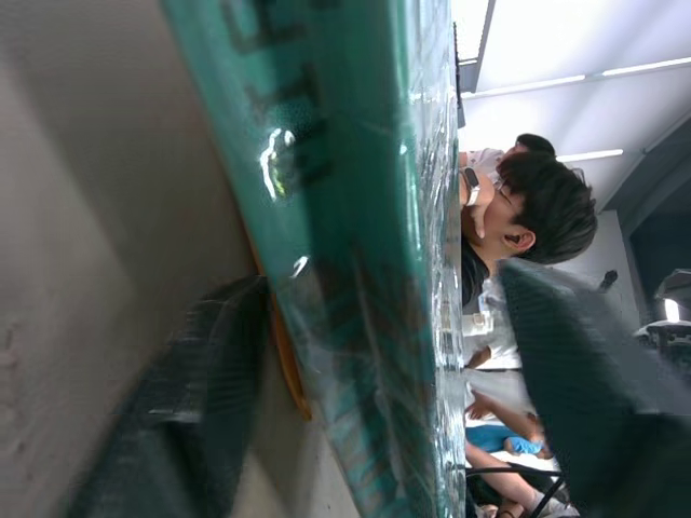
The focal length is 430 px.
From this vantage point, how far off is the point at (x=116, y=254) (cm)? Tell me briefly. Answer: The point at (x=116, y=254) is at a depth of 7.8 cm.
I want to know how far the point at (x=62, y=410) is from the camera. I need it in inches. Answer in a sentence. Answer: The point at (x=62, y=410) has a depth from the camera of 2.6 in.
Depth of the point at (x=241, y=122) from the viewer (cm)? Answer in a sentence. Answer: The estimated depth of the point at (x=241, y=122) from the camera is 6.3 cm.
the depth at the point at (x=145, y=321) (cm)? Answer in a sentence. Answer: Along the camera's viewing axis, the point at (x=145, y=321) is 8.2 cm out.
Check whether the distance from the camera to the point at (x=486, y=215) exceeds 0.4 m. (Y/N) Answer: Y
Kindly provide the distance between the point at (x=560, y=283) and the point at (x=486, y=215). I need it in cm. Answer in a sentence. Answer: The vector from the point at (x=560, y=283) to the point at (x=486, y=215) has a length of 89.8 cm.
